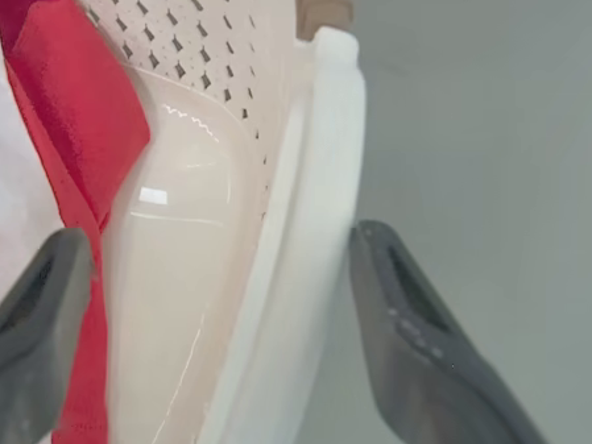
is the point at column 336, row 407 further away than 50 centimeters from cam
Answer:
No.
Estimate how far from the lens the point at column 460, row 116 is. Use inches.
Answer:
~10.8 inches.
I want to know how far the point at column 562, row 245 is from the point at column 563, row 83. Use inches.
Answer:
~2.6 inches.
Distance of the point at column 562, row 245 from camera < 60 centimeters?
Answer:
Yes.
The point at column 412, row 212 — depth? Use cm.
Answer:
~27.1 centimeters.
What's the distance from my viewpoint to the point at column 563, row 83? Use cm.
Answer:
~27.7 centimeters.
